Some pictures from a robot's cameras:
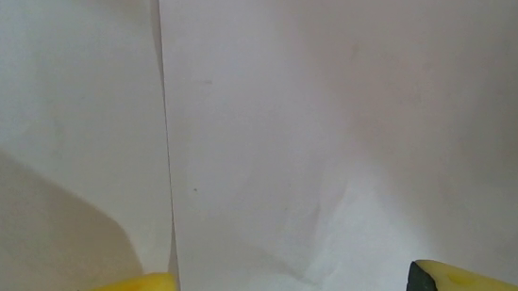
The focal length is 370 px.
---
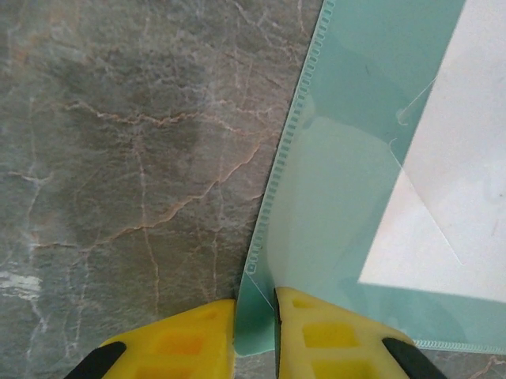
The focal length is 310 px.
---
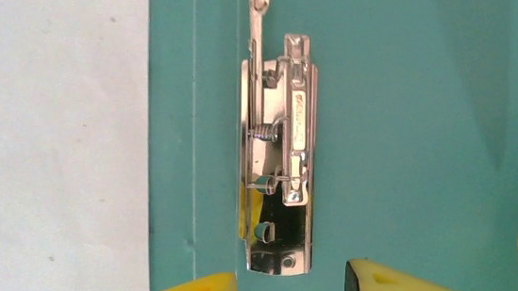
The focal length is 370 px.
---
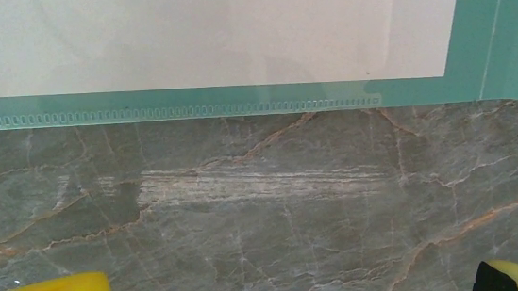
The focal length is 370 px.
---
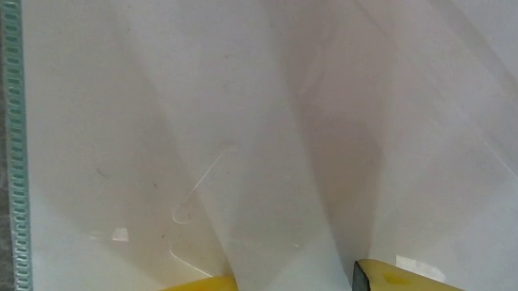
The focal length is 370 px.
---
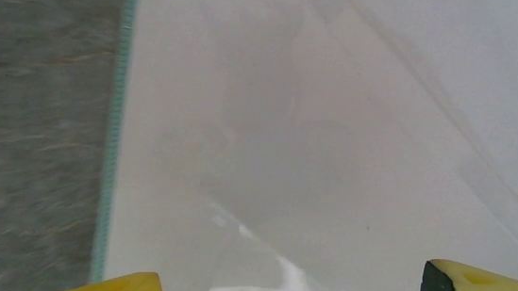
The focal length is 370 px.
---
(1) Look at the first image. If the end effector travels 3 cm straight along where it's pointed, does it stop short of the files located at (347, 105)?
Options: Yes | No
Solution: Yes
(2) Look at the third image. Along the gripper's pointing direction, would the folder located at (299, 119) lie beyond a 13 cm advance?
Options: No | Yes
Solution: No
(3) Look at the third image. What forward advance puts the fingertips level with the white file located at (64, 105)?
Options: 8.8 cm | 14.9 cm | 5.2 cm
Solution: 8.8 cm
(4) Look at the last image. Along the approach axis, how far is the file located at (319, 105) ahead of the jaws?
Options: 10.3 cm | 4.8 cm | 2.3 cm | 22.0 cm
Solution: 4.8 cm
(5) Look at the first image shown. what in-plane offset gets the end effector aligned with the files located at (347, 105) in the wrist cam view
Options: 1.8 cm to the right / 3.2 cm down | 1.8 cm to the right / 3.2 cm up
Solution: 1.8 cm to the right / 3.2 cm up
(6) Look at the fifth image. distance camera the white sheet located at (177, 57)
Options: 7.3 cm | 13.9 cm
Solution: 7.3 cm
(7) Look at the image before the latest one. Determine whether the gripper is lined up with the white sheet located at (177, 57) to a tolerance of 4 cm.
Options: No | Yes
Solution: No
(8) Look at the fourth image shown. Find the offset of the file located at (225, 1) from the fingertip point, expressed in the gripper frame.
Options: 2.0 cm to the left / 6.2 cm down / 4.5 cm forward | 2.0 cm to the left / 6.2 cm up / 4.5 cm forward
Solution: 2.0 cm to the left / 6.2 cm up / 4.5 cm forward
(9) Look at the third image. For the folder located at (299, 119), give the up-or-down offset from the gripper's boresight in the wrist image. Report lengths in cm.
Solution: 1.1 cm up
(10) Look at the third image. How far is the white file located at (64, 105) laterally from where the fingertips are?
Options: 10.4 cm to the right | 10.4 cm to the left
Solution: 10.4 cm to the left
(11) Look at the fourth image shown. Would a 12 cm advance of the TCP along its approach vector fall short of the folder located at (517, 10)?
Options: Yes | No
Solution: No
